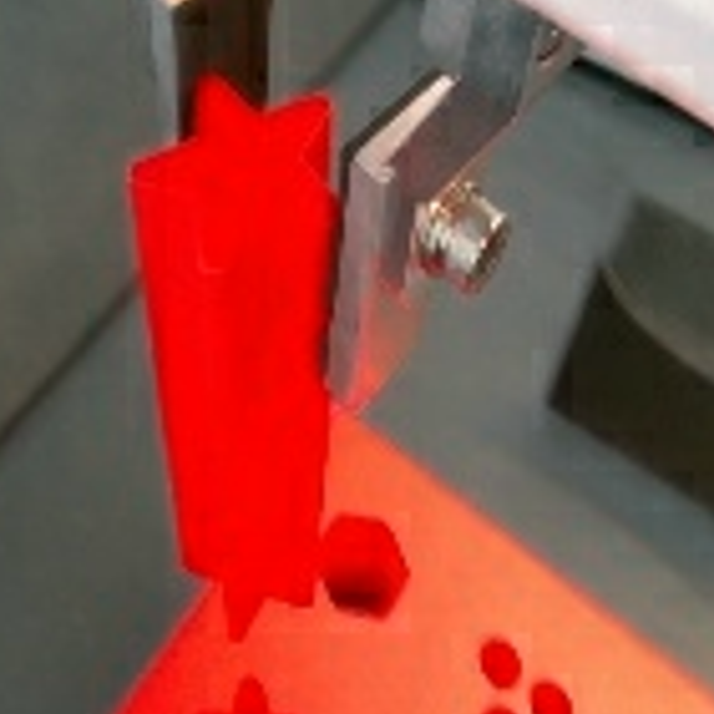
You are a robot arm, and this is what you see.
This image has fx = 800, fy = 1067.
Prompt: Which of the surface at [640, 579] and the surface at [245, 210] is at the greater distance from the camera? Tell me briefly.
Response: The surface at [640, 579] is further.

Prompt: Would you say the surface at [508, 387] or the surface at [174, 336] is farther from the camera? Tell me briefly.
Response: The farther one is the surface at [508, 387].

Prompt: Which is further into the scene, the surface at [78, 220] or the surface at [377, 513]? Tell me briefly.
Response: I'd go with the surface at [78, 220].

Prompt: Looking at this photo, what's the depth of the surface at [584, 534]? Tell me briefly.
Response: Its depth is about 391 mm.

Prompt: For the log: distance between the surface at [640, 579] and the surface at [584, 534]? Tell me briefly.
Response: Around 28 mm, point to point.

